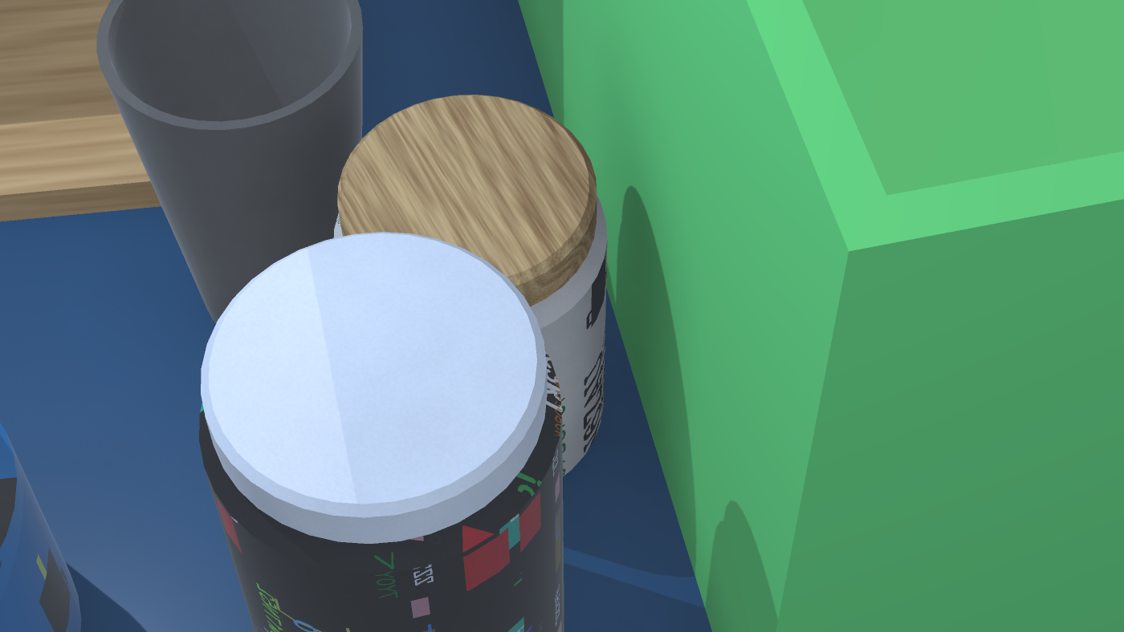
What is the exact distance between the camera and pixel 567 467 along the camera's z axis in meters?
0.545

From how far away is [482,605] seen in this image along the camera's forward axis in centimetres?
42.4

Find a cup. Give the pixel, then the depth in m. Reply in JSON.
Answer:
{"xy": [249, 165], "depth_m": 0.497}

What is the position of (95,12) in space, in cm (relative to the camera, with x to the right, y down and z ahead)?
(-16.0, -10.5, 64.8)

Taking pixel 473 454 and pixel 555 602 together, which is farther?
pixel 555 602

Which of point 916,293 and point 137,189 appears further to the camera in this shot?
point 137,189

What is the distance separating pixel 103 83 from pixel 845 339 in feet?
1.178

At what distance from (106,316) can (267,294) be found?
189 millimetres

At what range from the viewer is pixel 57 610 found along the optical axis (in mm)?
494

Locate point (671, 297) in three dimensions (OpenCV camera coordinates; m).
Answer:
(0.028, -0.005, 0.490)

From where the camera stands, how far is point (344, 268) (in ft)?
1.378

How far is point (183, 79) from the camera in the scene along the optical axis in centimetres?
54.7

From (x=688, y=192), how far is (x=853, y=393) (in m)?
0.097

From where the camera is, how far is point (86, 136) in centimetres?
61.5

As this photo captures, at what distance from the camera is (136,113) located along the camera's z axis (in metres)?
0.489

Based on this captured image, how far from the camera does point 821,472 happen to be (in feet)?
1.261

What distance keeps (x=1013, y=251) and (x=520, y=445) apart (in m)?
0.115

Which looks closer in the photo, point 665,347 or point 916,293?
point 916,293
